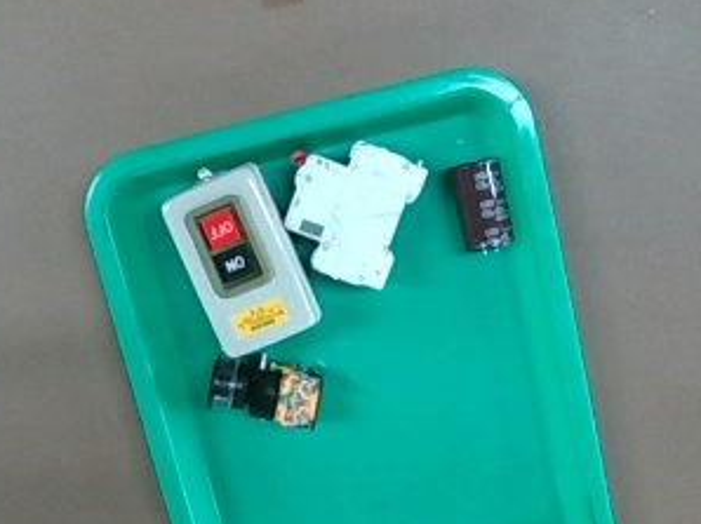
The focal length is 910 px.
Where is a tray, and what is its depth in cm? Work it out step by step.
Location: (438, 504)
Opposite edges: (145, 427), (575, 323)
Size in the image = sqrt((575 - 145)^2 + (427 - 323)^2) = 442 px
Real size: about 26.2 cm
Depth = focal length * real size / size in the image = 910 * 26.2 / 442 = 53.9 cm
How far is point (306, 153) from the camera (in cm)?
51.0
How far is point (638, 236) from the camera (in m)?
0.545
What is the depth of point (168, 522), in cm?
59.0
